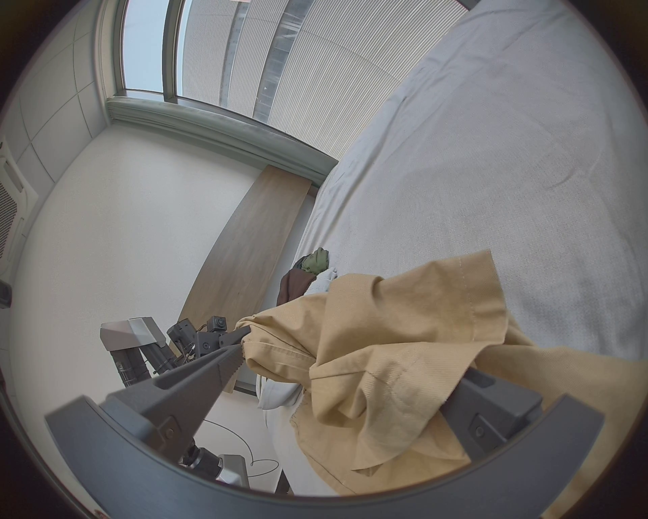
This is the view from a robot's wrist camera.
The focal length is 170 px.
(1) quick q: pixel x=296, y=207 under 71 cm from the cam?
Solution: nope
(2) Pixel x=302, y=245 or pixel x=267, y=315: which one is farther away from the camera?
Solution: Ranking pixel x=302, y=245 and pixel x=267, y=315 by depth, the farther comes out as pixel x=302, y=245.
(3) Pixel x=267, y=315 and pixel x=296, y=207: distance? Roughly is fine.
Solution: The estimated distance from pixel x=296, y=207 to pixel x=267, y=315 is 104 cm.
